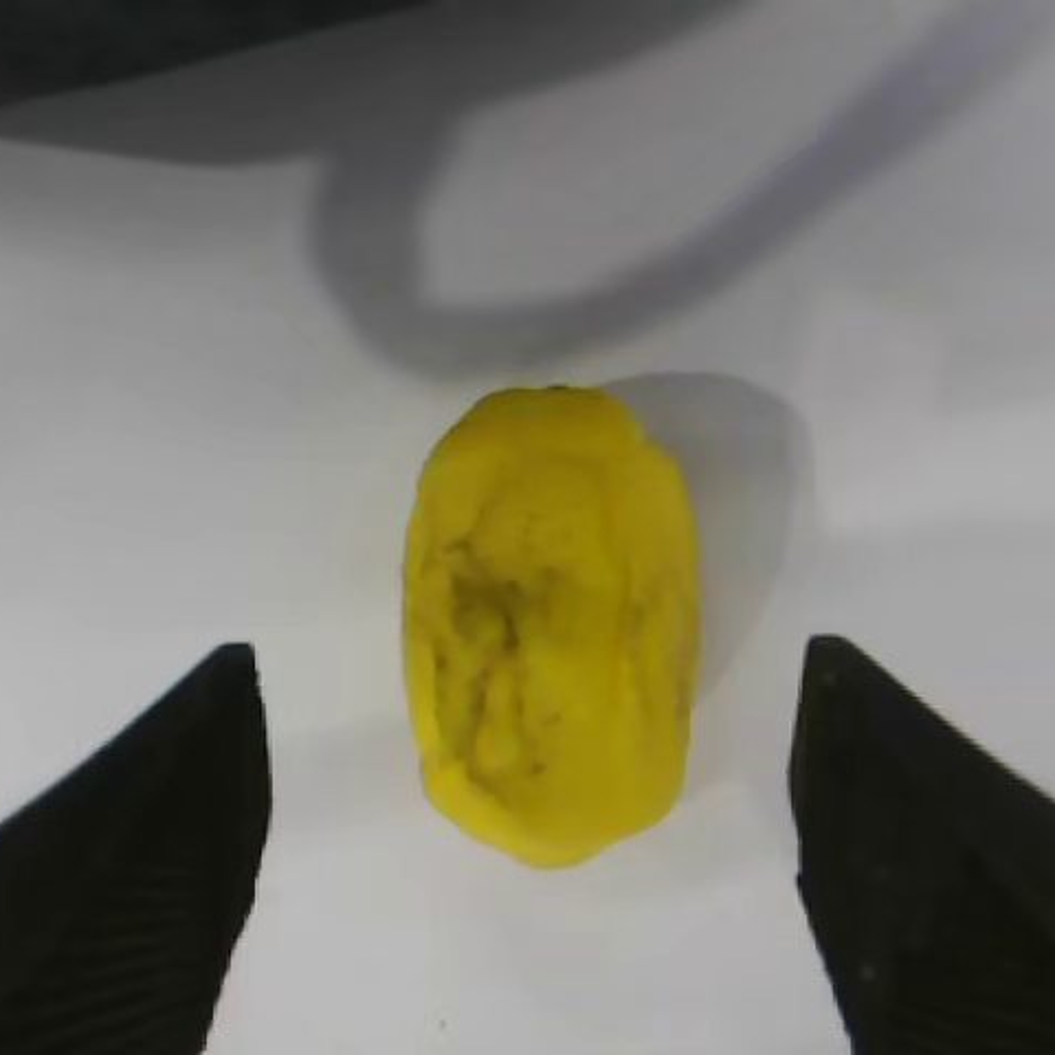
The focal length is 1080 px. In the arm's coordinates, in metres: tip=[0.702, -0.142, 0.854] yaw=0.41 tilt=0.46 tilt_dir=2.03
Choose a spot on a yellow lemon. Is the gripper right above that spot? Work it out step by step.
Yellow lemon: at (552, 576)
Spot straight below the gripper: (525, 683)
Gap right in the picture ≈ 0.004 m
Gap up in the picture ≈ 0.015 m
Picture right, in the arm's axes = (cos(yaw), sin(yaw)) = (cos(0.41), sin(0.41)) = (0.917, 0.399)
Picture up, in the arm's axes = (-sin(yaw), cos(yaw)) = (-0.399, 0.917)
Move = gap right · picture right + gap up · picture up = 0.004 · (0.917, 0.399) + 0.015 · (-0.399, 0.917) = (-0.002, 0.015) m
Goal = tip + move = (0.702, -0.142) + (-0.002, 0.015) = (0.700, -0.127) m
Length of the move = √((-0.002)² + 0.015²) = 0.015 m
Lined up (within 0.02 m)? 0.015 < 0.02, so yes
